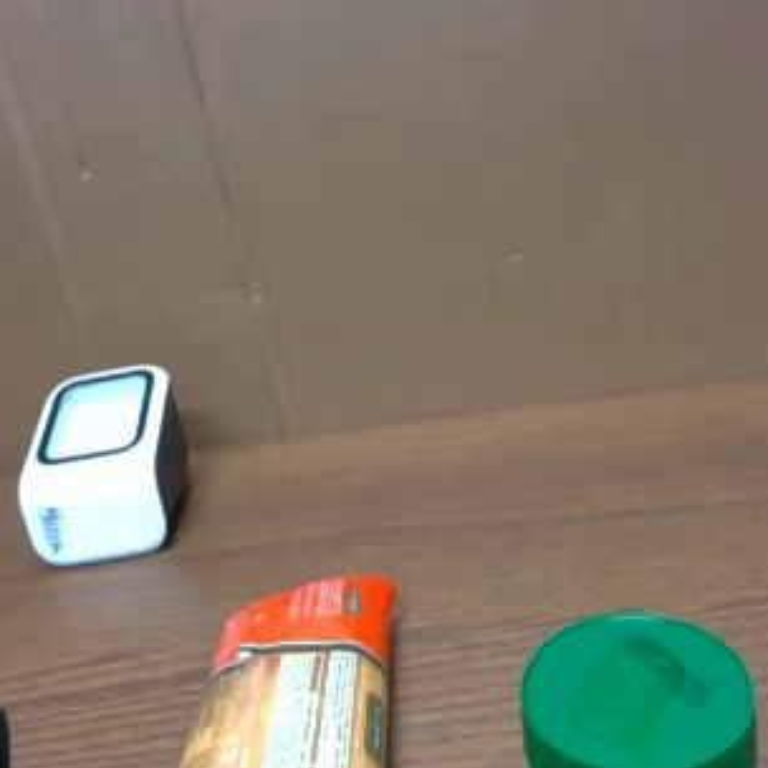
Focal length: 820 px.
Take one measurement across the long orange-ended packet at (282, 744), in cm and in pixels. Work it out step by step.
Real span ≈ 7.9 cm
Edges: (190, 740), (384, 749)
Apparent span = √((384 − 190)² + (749 − 740)²) = 194 px
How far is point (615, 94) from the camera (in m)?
0.526
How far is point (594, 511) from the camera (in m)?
0.483
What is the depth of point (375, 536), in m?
0.504
